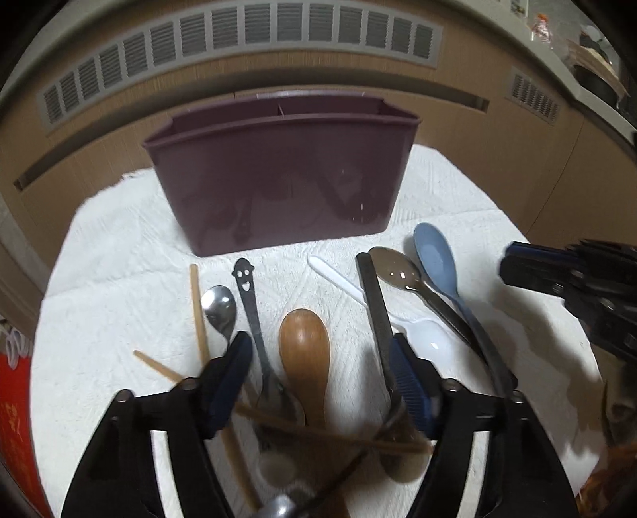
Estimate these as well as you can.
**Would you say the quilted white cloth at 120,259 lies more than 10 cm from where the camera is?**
yes

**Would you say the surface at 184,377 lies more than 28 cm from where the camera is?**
no

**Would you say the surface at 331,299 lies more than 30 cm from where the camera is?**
no

